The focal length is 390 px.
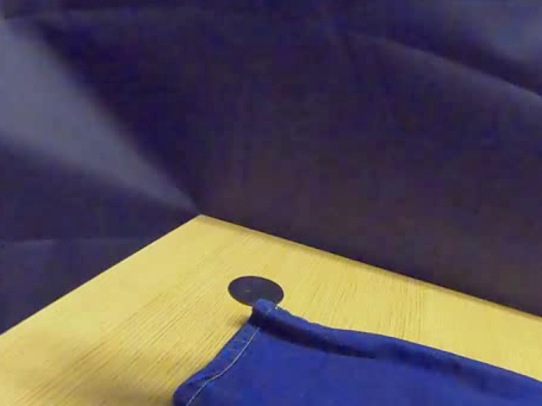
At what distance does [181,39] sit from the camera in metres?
0.34

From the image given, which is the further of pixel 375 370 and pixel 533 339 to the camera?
pixel 533 339

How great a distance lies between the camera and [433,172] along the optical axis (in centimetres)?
35.0

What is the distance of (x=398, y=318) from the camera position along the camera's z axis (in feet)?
1.17

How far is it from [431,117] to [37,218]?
50.8cm

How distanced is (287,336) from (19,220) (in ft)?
1.37

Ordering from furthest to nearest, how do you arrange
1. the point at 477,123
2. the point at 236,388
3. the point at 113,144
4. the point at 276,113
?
the point at 113,144 → the point at 276,113 → the point at 477,123 → the point at 236,388

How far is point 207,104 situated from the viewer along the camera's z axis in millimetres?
382

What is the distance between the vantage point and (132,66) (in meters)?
0.38

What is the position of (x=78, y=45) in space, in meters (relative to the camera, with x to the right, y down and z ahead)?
(-0.218, -0.221, 0.375)

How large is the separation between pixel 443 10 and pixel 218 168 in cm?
30.7

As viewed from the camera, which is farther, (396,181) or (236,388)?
(396,181)

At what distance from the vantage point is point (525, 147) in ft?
0.98

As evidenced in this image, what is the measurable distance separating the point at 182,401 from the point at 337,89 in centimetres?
31.4

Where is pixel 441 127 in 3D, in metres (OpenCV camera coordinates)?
(0.157, -0.082, 0.322)

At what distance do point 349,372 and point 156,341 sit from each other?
152 millimetres

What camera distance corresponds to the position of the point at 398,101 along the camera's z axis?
1.058 feet

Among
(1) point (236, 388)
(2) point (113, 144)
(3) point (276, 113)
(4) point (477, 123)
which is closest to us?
(1) point (236, 388)

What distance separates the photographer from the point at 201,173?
0.45 metres

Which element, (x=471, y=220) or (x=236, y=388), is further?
(x=471, y=220)

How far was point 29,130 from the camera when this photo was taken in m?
0.42

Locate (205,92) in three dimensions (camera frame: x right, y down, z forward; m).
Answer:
(-0.064, -0.131, 0.374)

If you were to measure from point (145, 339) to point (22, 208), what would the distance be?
335 mm
